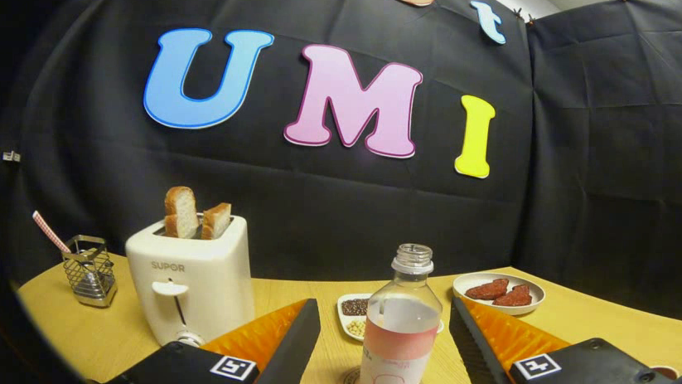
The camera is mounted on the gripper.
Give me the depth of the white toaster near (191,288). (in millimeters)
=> about 203 mm
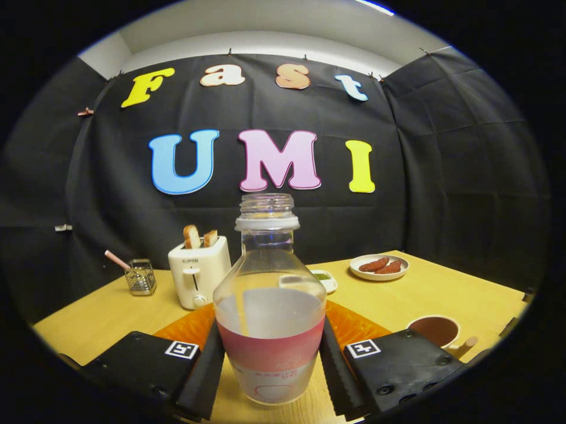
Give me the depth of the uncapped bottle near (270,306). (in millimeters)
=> about 77 mm
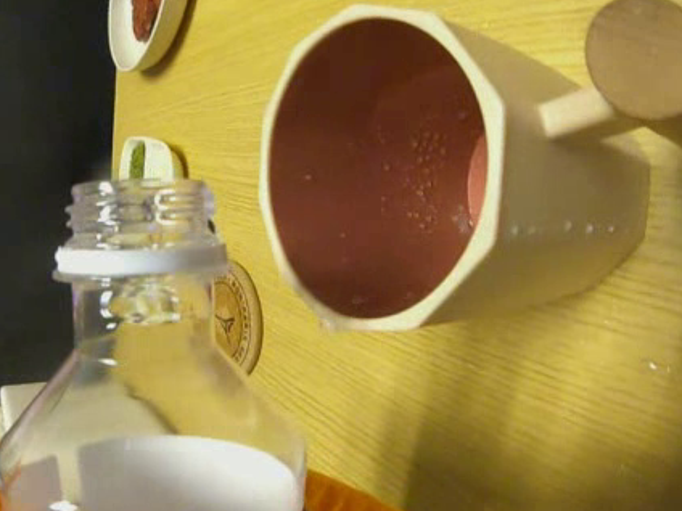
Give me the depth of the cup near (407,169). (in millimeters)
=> about 201 mm
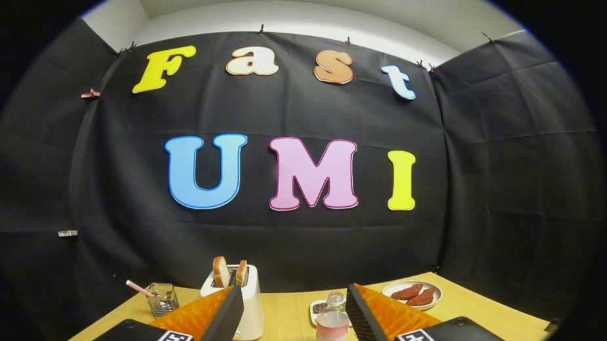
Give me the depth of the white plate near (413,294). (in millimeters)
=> about 505 mm
